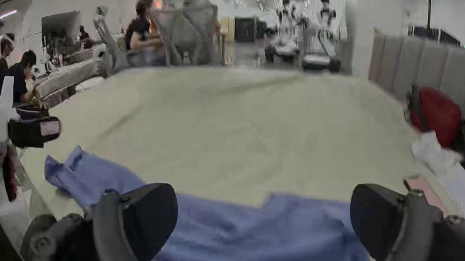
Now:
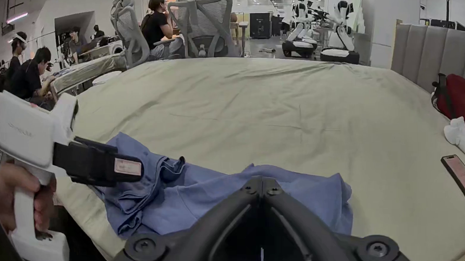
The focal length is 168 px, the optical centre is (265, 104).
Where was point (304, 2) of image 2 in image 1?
[288, 7]
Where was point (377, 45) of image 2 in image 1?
[359, 51]
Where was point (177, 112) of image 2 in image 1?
[150, 129]
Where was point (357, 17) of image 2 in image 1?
[340, 22]
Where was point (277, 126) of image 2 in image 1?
[238, 146]
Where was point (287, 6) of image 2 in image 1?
[272, 9]
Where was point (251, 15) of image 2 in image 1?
[236, 19]
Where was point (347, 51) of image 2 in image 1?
[328, 57]
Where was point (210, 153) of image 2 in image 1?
[175, 172]
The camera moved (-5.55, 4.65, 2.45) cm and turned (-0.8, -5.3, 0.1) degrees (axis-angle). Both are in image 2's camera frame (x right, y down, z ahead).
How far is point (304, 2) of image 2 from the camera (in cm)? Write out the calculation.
Match in image 1: (288, 7)
Lens distortion: too large to triangulate
Depth by eye: about 320.1 cm
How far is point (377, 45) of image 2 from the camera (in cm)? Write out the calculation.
Match in image 1: (359, 51)
Lens distortion: too large to triangulate
Depth by eye: about 246.5 cm
